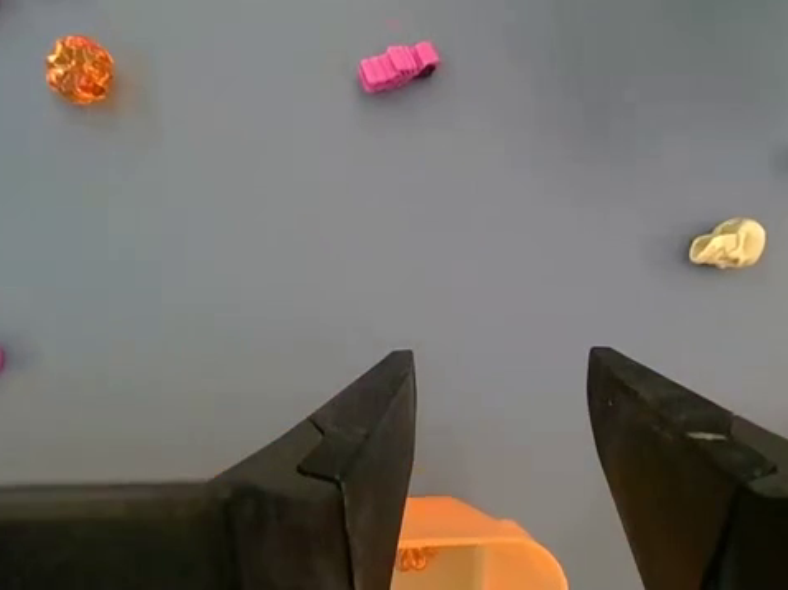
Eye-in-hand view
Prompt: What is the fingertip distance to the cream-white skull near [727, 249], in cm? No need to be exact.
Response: That's about 17 cm.

